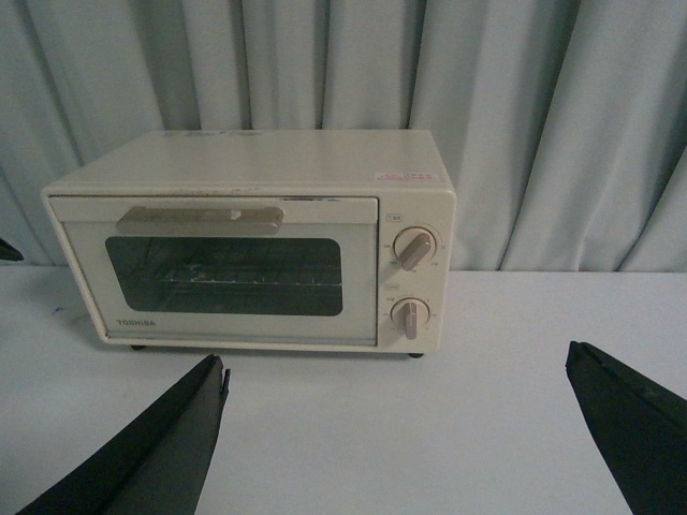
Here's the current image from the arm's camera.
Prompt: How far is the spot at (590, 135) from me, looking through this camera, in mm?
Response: ~492 mm

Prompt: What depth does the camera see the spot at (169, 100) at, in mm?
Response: ~512 mm

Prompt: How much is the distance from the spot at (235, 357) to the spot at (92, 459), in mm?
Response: ~422 mm

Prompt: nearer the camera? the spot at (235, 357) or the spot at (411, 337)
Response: the spot at (411, 337)

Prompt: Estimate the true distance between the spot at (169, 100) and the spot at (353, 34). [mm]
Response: ~233 mm

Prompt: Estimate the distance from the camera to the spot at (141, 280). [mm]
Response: ~419 mm

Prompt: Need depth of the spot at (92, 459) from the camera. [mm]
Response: ~68 mm

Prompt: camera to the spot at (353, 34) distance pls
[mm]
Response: ~456 mm

